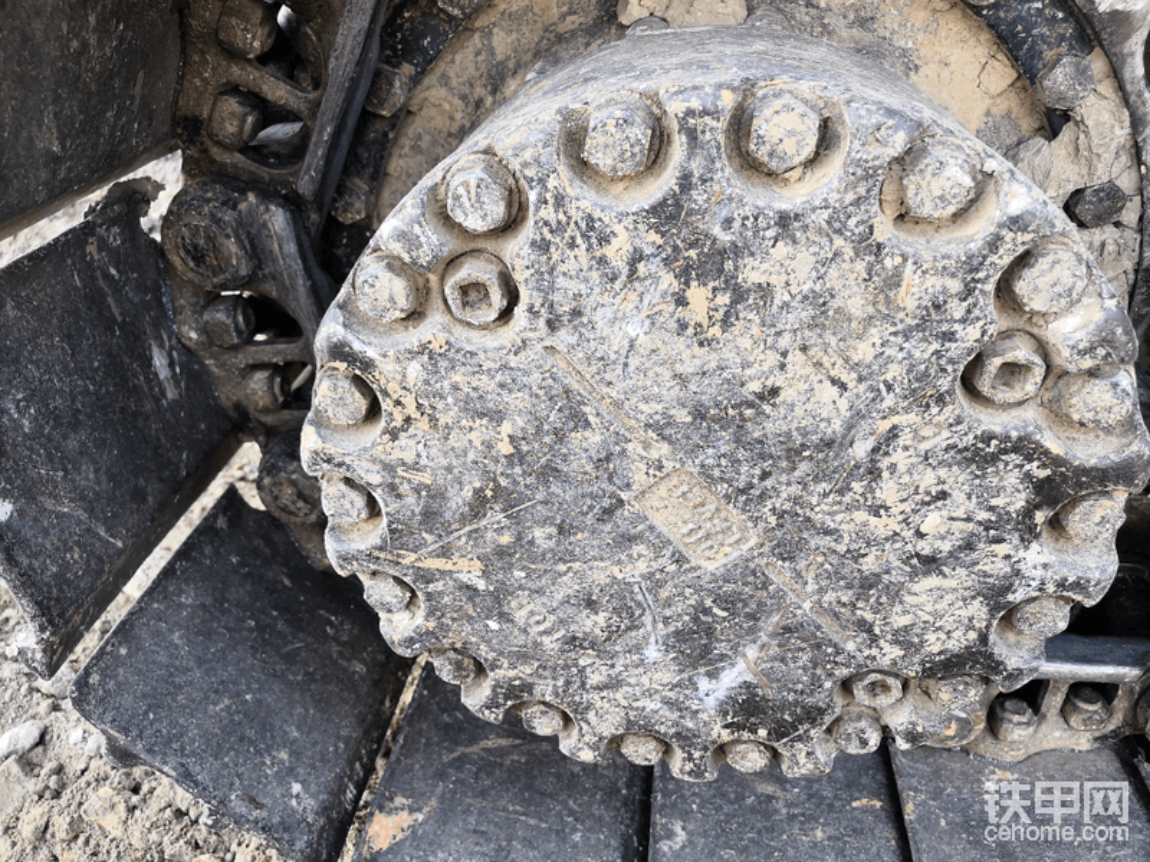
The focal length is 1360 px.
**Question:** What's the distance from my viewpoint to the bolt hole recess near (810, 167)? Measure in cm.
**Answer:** roughly 56.9 centimeters

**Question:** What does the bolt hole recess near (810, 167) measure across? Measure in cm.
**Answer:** roughly 4.6 centimeters

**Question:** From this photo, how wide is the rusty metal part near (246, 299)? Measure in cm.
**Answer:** roughly 8.7 centimeters

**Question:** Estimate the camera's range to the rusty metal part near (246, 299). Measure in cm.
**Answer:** roughly 79.7 centimeters

